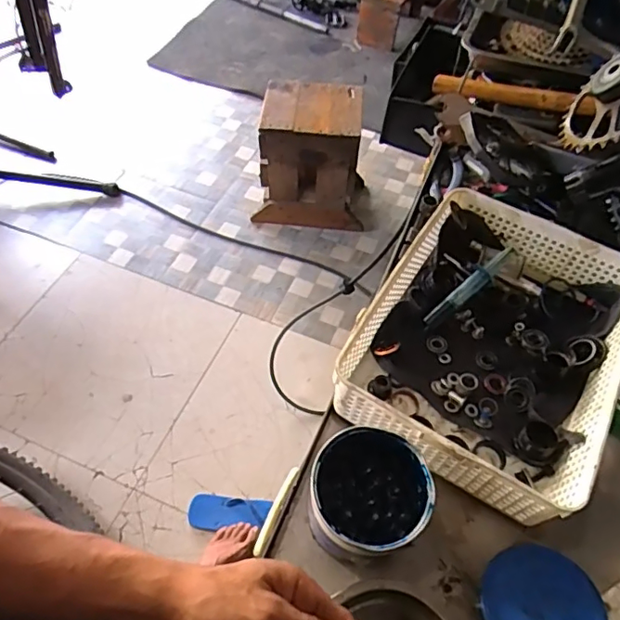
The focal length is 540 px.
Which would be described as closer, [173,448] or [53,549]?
[53,549]

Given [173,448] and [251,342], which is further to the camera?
[251,342]

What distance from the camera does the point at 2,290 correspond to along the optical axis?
1.713 metres

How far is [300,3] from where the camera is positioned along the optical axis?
2516mm

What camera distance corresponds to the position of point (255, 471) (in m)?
1.408

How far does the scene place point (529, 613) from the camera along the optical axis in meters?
0.472

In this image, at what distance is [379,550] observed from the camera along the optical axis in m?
0.425

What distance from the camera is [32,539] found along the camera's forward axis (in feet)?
1.160

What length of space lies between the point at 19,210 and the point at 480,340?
1.816 m

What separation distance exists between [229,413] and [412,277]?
964 mm

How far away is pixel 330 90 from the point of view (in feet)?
5.330

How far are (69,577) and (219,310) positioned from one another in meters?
1.366

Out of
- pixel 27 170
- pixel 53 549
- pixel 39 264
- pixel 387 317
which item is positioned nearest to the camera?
pixel 53 549

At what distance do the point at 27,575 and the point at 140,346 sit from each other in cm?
132.7

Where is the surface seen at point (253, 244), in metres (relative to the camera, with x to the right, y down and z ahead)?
(-0.195, -0.227, 1.859)

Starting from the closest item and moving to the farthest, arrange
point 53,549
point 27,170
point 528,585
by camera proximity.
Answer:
point 53,549
point 528,585
point 27,170

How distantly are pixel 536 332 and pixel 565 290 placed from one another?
0.081 meters

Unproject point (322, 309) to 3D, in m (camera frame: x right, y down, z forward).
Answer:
(0.038, -0.001, 1.613)

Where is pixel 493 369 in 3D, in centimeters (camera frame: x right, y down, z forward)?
(20.6, 6.7, 60.2)

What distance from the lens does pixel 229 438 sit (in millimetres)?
1454

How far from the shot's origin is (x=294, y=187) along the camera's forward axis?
1.821 m

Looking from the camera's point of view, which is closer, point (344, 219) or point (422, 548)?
point (422, 548)

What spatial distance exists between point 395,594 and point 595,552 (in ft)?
0.661
